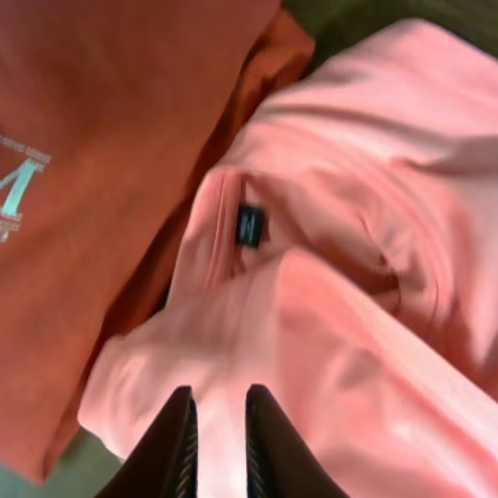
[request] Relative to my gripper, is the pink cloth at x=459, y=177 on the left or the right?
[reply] right
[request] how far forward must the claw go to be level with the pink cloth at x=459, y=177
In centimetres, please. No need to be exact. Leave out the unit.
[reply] 9
